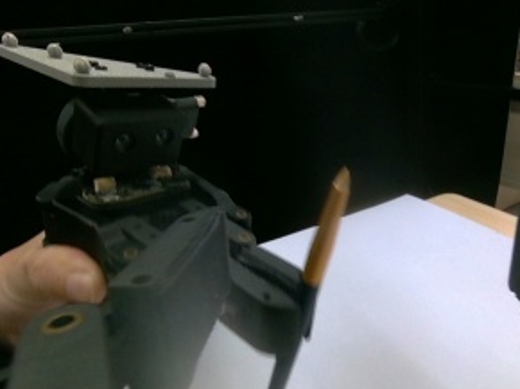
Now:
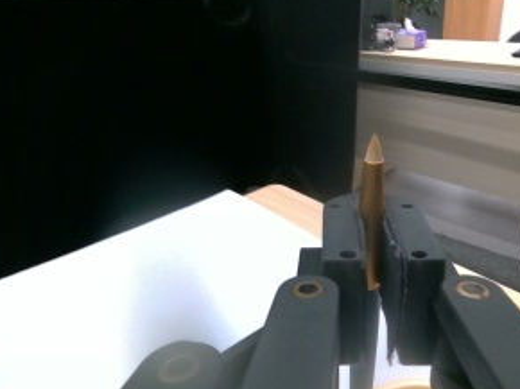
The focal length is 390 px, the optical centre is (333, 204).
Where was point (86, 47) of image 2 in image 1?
[262, 71]
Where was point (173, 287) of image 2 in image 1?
[385, 276]
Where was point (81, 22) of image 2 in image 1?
[260, 49]
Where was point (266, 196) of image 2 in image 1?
[446, 202]
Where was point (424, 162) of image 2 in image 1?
out of view
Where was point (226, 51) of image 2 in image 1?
[374, 74]
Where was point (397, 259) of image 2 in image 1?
on the gripper
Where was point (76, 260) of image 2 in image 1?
[286, 246]
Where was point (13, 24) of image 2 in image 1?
[212, 53]
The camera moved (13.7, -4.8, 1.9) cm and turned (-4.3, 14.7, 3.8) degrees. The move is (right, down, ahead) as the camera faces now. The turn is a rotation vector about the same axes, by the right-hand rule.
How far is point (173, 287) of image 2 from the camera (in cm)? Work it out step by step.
Same point in image 1: (385, 276)
Lens distortion: small
With the camera's turn undone = (385, 276) rotated by (4.3, -14.7, -3.8) degrees = (288, 246)
Shift in x = 288 - 173 = 115 px
Pixels from centre = 288 - 333 = -45 px
Depth = (focal length · move right - pixels from centre · move ahead) / shift = (390 · 13.7 - (-45) · 1.9) / 115 = (5343 - (-85.5)) / 115 = 5428.5 / 115 = 47.2 cm
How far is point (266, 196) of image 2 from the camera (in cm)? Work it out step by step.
Same point in image 1: (446, 202)
Lens distortion: small
With the camera's turn undone = (446, 202) rotated by (4.3, -14.7, -3.8) degrees = (342, 169)
Shift in x = 342 - 266 = 76 px
Pixels from centre = 342 - 333 = 9 px
Depth = (focal length · move right - pixels from centre · move ahead) / shift = (390 · 13.7 - 9 · 1.9) / 76 = (5343 - 17.1) / 76 = 5325.9 / 76 = 70.1 cm
